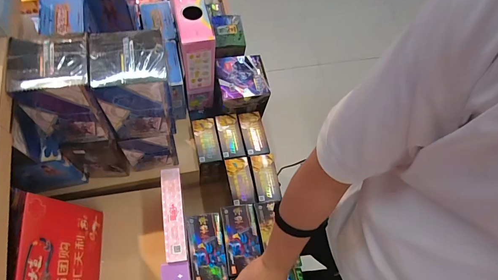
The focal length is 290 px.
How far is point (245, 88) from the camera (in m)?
0.71
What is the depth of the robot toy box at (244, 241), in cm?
64.3
